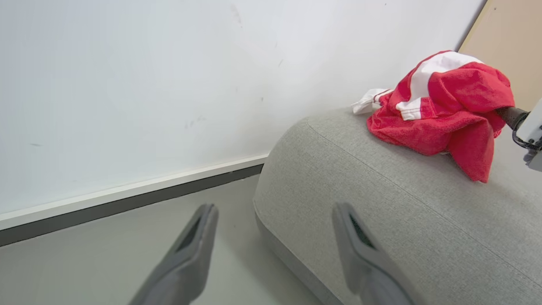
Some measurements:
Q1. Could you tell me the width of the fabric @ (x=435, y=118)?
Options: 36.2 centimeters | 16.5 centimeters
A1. 16.5 centimeters

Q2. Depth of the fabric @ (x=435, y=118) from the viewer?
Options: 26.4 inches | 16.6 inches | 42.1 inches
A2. 16.6 inches

